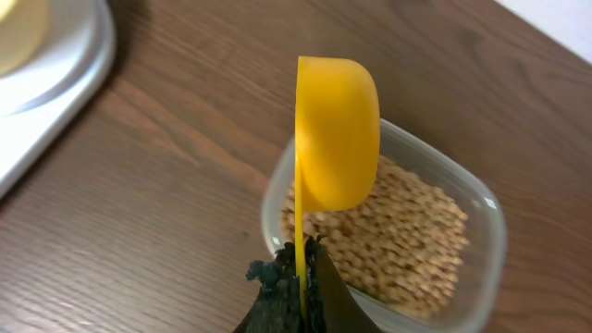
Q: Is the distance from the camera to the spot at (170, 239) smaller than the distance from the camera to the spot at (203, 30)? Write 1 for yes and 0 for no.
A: 1
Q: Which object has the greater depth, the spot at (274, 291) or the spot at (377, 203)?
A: Farther: the spot at (377, 203)
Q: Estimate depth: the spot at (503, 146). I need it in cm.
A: Roughly 31.8 cm.
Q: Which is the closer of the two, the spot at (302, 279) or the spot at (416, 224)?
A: The spot at (302, 279), I think.
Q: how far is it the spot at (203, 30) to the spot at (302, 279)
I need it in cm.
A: 25.7 cm or so.
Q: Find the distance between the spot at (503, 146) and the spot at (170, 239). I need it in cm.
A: Around 33.9 cm, point to point.
